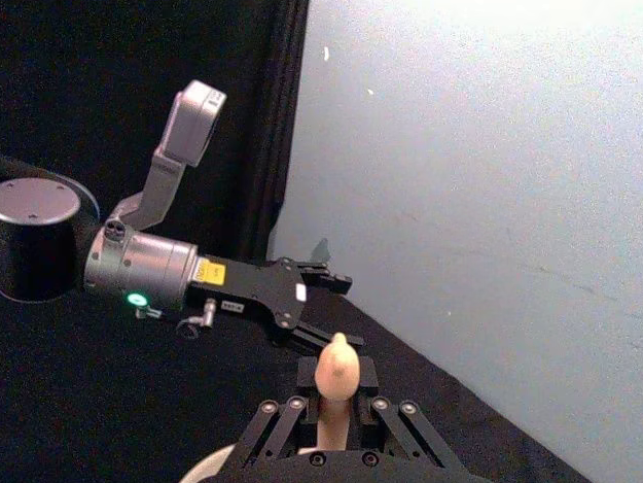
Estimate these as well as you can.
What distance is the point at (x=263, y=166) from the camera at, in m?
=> Around 0.926 m.
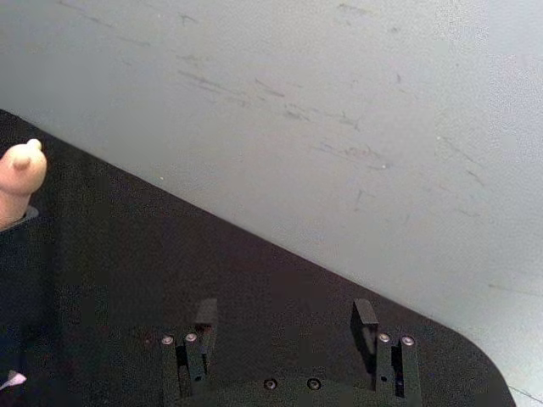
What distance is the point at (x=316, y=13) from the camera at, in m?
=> Around 0.346 m.
